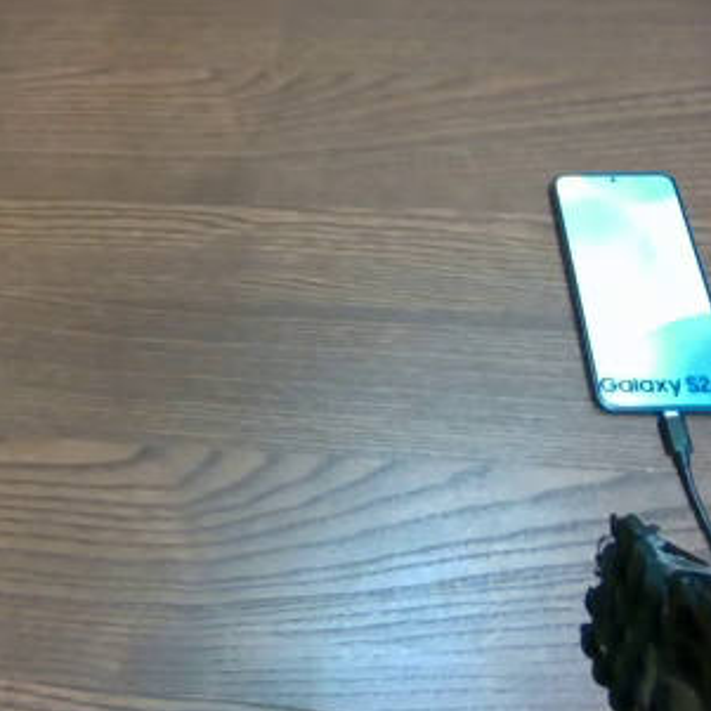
### What gripper opening do I need for the phone?
0.078 m

